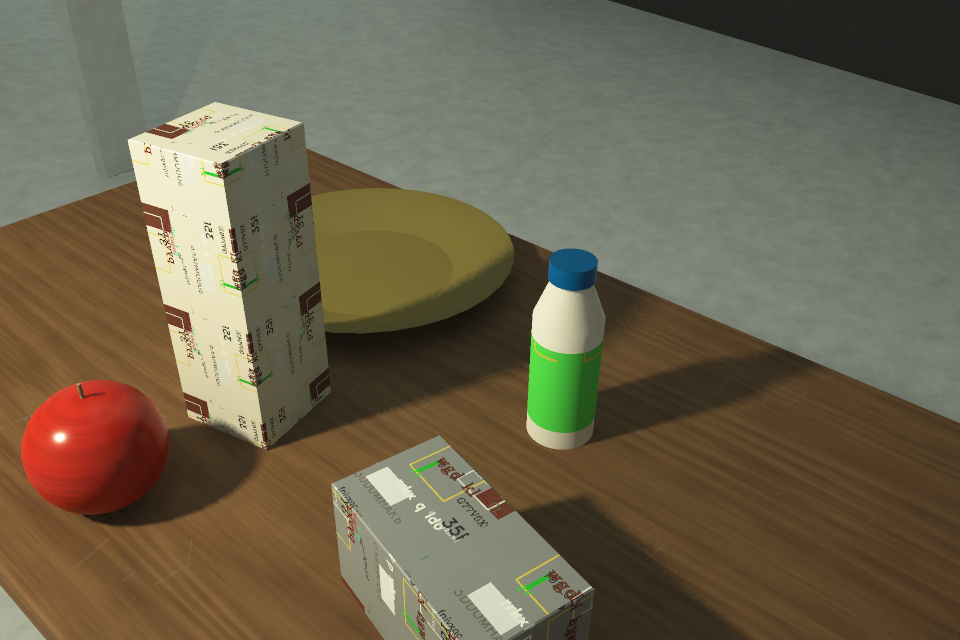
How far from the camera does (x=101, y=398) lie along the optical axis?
20.56 inches

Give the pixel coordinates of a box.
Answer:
(236, 266)

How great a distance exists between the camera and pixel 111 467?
1.669 ft

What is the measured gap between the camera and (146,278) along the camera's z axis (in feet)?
2.559

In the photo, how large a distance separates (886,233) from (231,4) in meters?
3.578

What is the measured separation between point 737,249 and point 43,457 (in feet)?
7.561

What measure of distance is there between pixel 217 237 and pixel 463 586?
247mm

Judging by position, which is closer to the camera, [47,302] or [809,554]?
[809,554]

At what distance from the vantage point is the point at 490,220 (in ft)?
2.728

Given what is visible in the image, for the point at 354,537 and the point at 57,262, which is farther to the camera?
the point at 57,262

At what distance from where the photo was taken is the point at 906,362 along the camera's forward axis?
2113 millimetres

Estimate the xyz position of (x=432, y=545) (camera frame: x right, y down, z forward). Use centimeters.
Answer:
(-2.3, 10.9, 42.9)

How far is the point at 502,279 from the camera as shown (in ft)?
2.435

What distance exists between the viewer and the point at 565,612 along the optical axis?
0.403 m

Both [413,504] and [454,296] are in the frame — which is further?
[454,296]

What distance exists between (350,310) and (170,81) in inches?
131.64

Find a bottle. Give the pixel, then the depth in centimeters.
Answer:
[566, 353], 55.7 centimeters

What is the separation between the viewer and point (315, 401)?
2.080ft

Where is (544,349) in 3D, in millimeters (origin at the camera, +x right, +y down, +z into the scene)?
(41, 19, 563)
